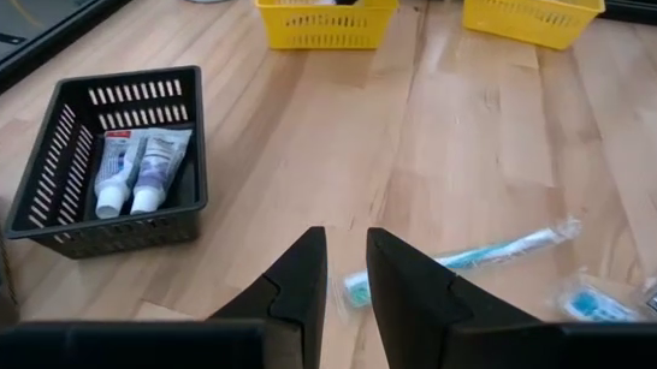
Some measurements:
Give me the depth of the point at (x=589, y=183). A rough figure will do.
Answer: approx. 13 in
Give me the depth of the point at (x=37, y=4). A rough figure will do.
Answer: approx. 93 in
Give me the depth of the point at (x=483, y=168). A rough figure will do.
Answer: approx. 13 in
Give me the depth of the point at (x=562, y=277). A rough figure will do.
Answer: approx. 11 in
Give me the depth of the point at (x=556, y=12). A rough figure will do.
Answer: approx. 18 in
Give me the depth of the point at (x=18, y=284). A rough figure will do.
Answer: approx. 10 in
